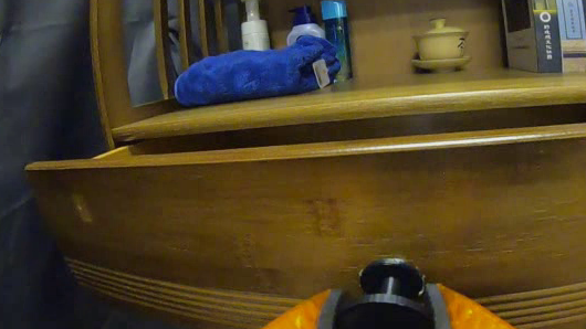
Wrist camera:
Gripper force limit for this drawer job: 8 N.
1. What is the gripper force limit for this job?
8 N
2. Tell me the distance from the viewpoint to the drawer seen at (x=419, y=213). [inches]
5.2
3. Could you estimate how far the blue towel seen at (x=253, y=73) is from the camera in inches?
14.2
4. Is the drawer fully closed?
No, it is partly open.
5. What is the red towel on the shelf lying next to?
The towel is blue, not red; it lies by some bottles.
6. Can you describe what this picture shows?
A gripper is in front of a partly open wooden drawer, below a shelf holding a folded cloth, bottles, a lidded cup and boxes.
